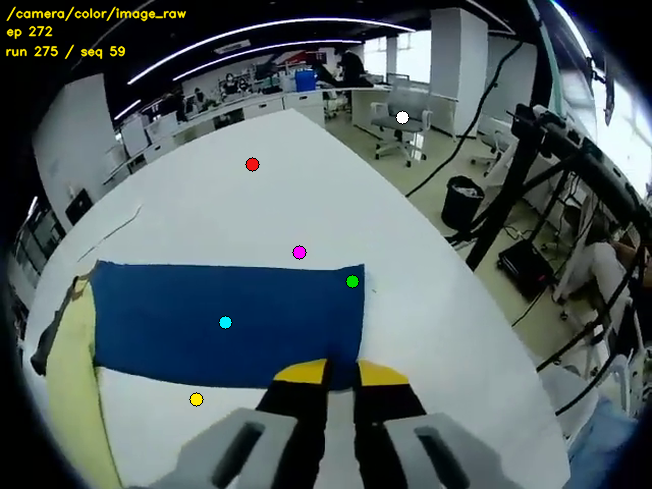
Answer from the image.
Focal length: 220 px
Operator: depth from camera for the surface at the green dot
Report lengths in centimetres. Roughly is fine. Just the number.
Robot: 15
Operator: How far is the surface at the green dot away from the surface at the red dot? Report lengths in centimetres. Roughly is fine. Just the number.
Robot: 31
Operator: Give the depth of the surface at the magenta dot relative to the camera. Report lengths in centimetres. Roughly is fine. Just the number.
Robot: 19
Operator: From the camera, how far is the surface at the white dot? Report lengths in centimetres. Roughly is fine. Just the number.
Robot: 189
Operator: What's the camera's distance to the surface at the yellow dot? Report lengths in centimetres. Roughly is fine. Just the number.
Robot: 10
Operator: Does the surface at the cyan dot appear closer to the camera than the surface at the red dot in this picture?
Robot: Yep.
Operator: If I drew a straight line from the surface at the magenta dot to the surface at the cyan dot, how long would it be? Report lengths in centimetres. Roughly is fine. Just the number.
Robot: 9
